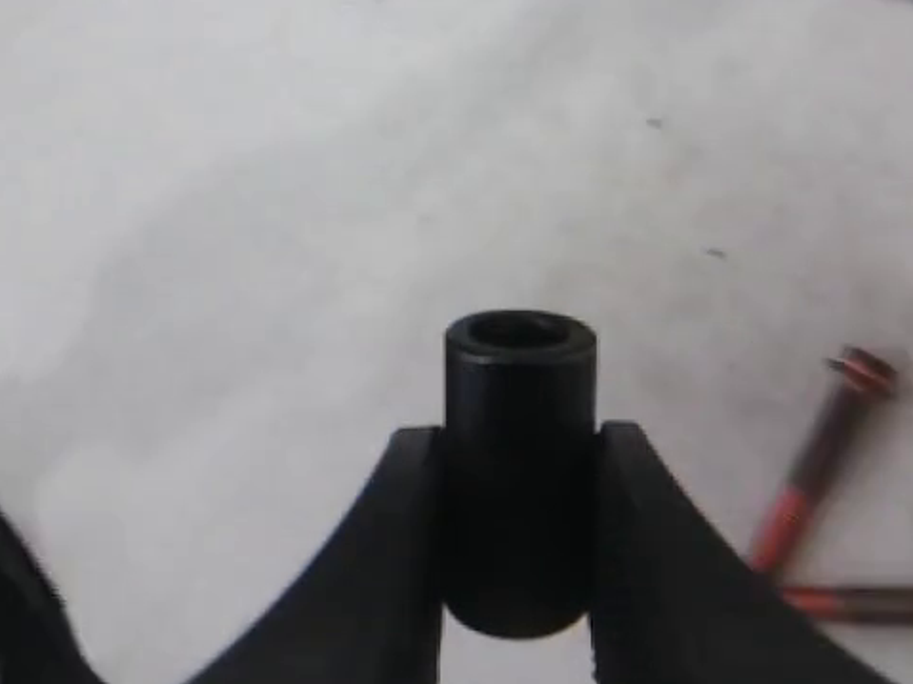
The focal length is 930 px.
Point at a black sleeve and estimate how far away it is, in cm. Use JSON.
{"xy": [521, 500], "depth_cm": 10.4}
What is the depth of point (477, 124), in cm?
38.9
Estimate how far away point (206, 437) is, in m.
0.402
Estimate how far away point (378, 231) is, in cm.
39.5
